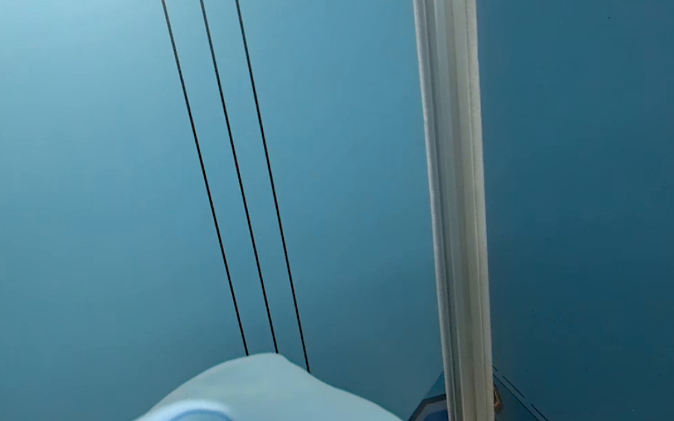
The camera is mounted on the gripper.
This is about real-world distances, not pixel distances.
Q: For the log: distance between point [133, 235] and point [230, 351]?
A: 19.0 cm.
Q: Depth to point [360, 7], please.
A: 49.8 cm.
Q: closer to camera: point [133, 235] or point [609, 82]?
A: Point [609, 82].
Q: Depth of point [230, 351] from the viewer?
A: 57.5 cm.
